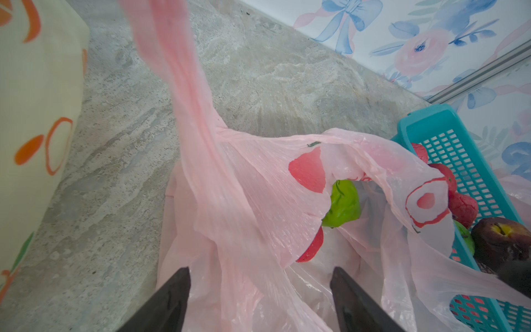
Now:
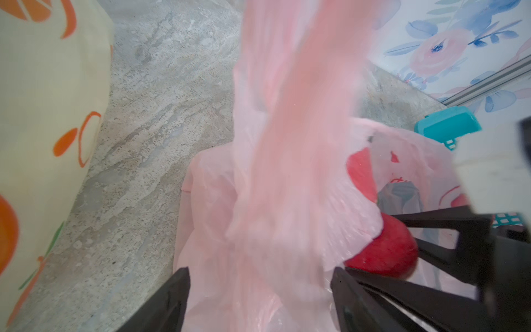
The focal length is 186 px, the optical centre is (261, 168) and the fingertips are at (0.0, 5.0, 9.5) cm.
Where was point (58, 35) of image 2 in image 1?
[21, 39]
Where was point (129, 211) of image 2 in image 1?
[109, 218]
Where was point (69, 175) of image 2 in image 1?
[36, 184]
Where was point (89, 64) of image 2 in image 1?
[57, 68]
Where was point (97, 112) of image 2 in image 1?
[68, 118]
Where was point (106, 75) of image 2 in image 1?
[78, 80]
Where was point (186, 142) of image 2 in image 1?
[170, 146]
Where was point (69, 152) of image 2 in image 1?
[34, 159]
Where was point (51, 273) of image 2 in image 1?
[25, 287]
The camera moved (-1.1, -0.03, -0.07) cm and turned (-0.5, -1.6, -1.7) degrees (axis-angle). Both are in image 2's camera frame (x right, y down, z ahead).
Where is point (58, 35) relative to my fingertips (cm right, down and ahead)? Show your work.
Same point in image 1: (21, 39)
Lens distortion: small
With the camera's turn undone = (21, 39) rotated by (0.5, 1.6, 1.7) degrees = (37, 34)
Disparity in x = 37 - 58 = -21 px
Pixels from centre = 37 - 261 = -224 px
Depth = (focal length * move right - pixels from centre * move ahead) / disparity = (186 * (-1.1) - (-224) * (-0.07)) / (-21) = (-204.6 - 15.68) / (-21) = -220.28 / (-21) = 10.5 cm
Right of the camera ~ -11.5 cm
Down from the camera ~ -7.1 cm
Offset = (right, down, depth) - fingertips = (-11.5, -7.1, 10.5) - (0.0, 5.0, 9.5) = (-11.5, -12.1, 1.0) cm
Between the fingers? no
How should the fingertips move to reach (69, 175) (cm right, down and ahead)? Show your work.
Same point in image 1: (36, 184)
Lens distortion: small
With the camera's turn undone = (36, 184) rotated by (0.5, 1.6, 1.7) degrees = (48, 175)
Disparity in x = 48 - 69 = -21 px
Pixels from centre = 48 - 261 = -213 px
Depth = (focal length * move right - pixels from centre * move ahead) / disparity = (186 * (-1.1) - (-213) * (-0.07)) / (-21) = (-204.6 - 14.91) / (-21) = -219.51 / (-21) = 10.5 cm
Right of the camera = (x - centre x) * depth / focal length = (69 - 261) * 10.5 / 186 = -10.8 cm
Down from the camera = (y - centre y) * depth / focal length = (175 - 168) * 10.5 / 186 = 0.4 cm
Offset = (right, down, depth) - fingertips = (-10.8, 0.4, 10.5) - (0.0, 5.0, 9.5) = (-10.8, -4.6, 1.0) cm
Between the fingers? no
